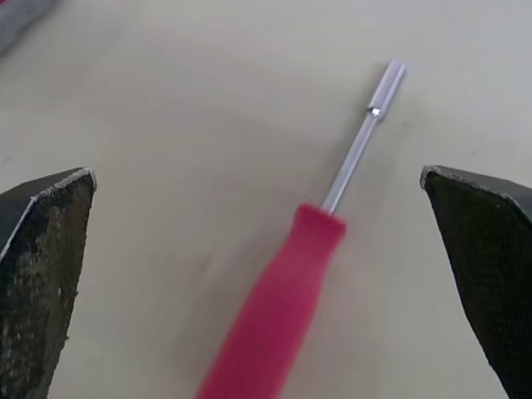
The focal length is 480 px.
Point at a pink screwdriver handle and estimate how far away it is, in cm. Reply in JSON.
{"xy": [311, 240], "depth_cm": 16.1}
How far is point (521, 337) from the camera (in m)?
0.07
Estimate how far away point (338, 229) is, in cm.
16.1
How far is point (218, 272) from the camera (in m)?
0.16
